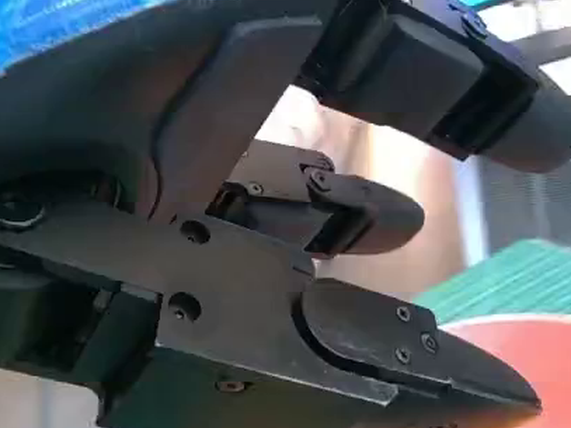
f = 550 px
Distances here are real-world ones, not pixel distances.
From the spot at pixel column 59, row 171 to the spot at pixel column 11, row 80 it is 1.3 cm.
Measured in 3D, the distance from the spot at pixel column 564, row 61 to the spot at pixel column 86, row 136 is 103.2 cm.
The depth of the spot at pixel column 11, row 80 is 5.4 cm.
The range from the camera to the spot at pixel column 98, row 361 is 6.9 cm.
